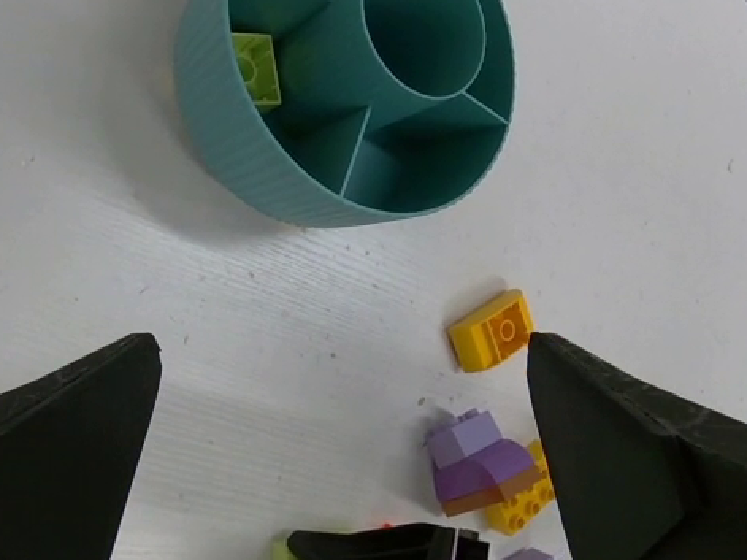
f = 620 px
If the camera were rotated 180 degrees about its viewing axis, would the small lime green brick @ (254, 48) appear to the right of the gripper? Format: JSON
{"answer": "yes"}
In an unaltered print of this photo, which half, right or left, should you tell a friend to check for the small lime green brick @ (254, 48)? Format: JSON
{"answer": "left"}
